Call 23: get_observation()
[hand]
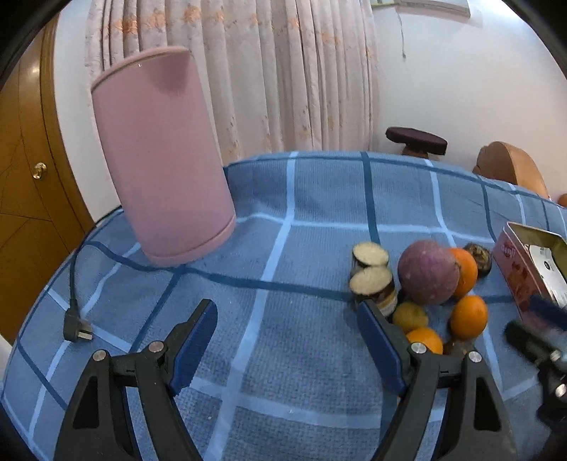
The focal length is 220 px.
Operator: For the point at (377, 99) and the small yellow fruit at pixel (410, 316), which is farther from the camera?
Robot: the point at (377, 99)
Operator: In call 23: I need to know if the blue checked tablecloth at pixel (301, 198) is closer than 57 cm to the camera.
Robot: yes
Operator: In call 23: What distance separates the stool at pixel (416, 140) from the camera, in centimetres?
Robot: about 149.0 cm
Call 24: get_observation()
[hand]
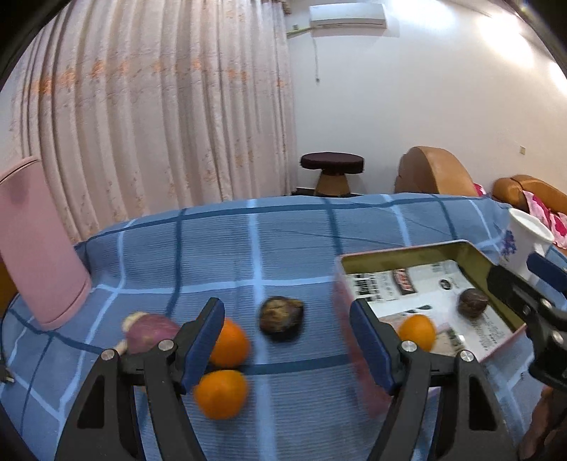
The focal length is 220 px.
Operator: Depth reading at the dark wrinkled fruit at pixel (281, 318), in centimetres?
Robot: about 17.7 cm
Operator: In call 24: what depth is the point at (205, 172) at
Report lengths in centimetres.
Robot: about 120.5 cm
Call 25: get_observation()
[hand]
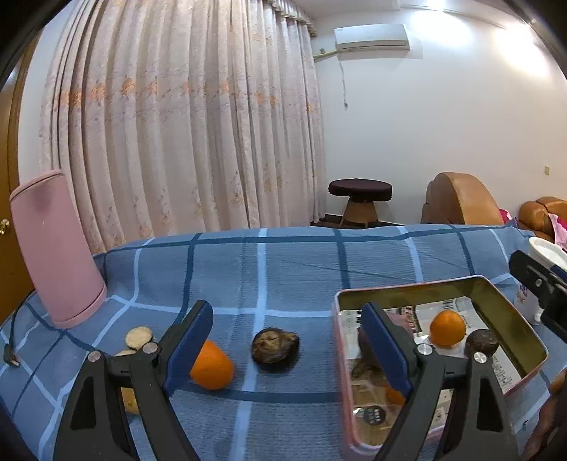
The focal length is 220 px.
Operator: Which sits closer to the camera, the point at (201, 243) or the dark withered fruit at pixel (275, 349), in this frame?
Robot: the dark withered fruit at pixel (275, 349)
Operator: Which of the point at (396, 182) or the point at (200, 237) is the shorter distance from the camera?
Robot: the point at (200, 237)
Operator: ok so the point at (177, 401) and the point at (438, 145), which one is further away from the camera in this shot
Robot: the point at (438, 145)
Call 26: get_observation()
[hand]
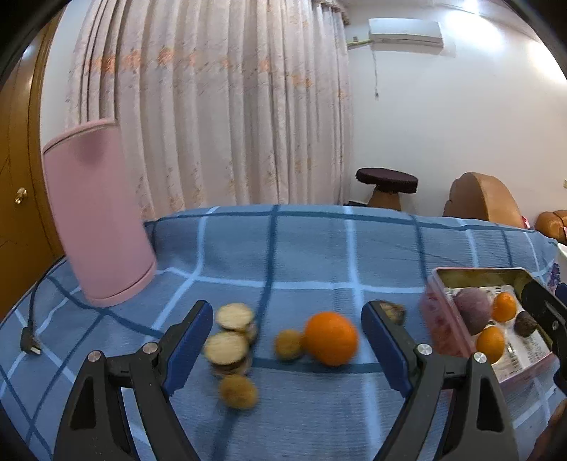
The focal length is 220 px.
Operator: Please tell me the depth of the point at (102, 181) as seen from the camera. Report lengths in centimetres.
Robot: about 17.6 cm
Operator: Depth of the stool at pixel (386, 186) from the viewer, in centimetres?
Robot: about 178.0 cm
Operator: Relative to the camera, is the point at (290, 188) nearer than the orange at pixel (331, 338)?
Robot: no
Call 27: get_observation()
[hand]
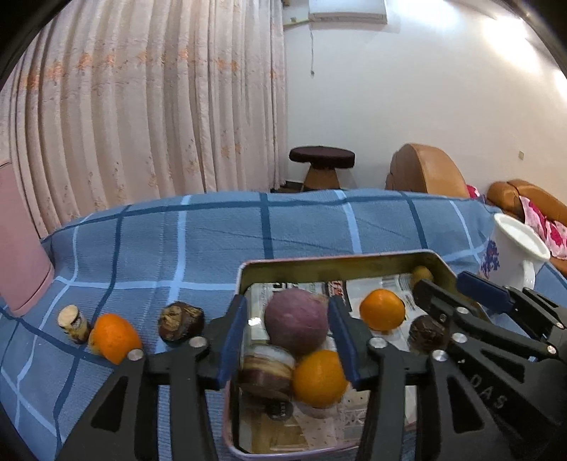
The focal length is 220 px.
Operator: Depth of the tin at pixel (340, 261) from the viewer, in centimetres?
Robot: about 19.6 cm
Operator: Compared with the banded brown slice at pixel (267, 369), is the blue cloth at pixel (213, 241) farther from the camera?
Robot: yes
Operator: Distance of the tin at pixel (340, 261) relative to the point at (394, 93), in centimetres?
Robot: about 237.6 cm
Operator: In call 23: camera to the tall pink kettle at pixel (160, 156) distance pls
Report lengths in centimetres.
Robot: about 16.2 cm
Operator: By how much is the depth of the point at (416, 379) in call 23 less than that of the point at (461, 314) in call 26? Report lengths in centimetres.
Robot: 9.7 cm
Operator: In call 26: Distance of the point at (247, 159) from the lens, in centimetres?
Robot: about 122.4 cm
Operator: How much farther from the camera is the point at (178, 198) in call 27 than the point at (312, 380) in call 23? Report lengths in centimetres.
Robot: 14.6 cm
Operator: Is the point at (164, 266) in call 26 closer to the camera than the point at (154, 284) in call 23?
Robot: no
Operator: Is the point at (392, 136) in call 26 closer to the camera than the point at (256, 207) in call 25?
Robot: no
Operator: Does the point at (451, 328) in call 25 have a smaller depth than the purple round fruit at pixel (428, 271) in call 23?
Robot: no
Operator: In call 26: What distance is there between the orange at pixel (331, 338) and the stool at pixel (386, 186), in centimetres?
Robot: about 195.0 cm
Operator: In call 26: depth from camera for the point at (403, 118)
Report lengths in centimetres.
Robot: about 181.5 cm
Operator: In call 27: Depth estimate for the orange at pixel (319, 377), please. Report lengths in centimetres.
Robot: about 11.2 cm
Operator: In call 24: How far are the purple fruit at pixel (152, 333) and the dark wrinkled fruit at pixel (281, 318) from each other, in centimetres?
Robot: about 10.4 cm
